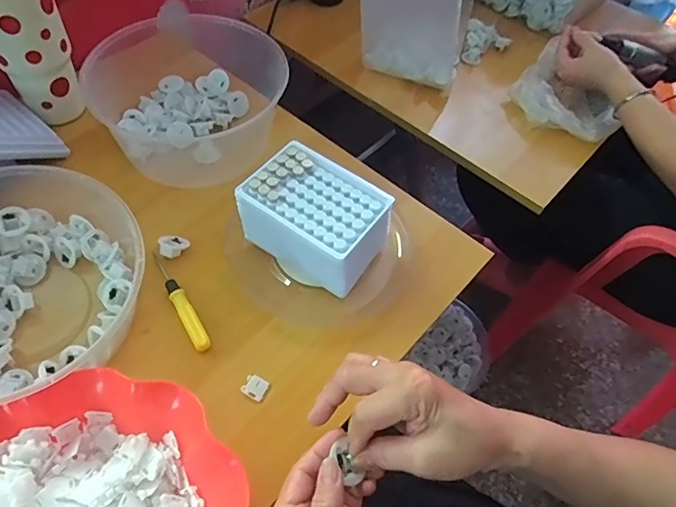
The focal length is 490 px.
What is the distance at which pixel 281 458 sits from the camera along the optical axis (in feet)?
1.52

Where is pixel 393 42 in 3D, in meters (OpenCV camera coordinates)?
(0.084, -0.322, 0.751)

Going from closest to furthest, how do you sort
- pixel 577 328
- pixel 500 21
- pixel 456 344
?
pixel 500 21 < pixel 456 344 < pixel 577 328

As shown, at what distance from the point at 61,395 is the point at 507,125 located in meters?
0.71

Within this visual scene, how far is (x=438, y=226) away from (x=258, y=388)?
285 mm

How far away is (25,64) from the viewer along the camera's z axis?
525mm

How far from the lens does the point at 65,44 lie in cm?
54.2

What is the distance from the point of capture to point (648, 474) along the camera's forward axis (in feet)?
1.21

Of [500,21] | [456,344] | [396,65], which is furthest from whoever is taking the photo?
[456,344]

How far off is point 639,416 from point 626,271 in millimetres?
368

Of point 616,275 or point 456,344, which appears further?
point 456,344

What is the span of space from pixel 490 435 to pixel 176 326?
299 mm

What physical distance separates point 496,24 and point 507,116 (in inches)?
8.01

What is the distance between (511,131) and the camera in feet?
2.56

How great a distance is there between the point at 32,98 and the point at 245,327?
394 millimetres

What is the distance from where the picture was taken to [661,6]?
4.125ft

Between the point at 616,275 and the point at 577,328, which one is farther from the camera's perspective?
the point at 577,328

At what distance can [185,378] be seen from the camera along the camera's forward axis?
1.485ft

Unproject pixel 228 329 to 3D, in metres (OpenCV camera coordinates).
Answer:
(-0.108, 0.075, 0.472)

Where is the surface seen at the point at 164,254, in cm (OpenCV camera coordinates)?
(-18.5, 0.1, 50.3)

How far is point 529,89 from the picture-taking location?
2.551ft

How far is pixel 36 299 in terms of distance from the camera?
0.47 m

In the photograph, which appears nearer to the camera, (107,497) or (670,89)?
(107,497)
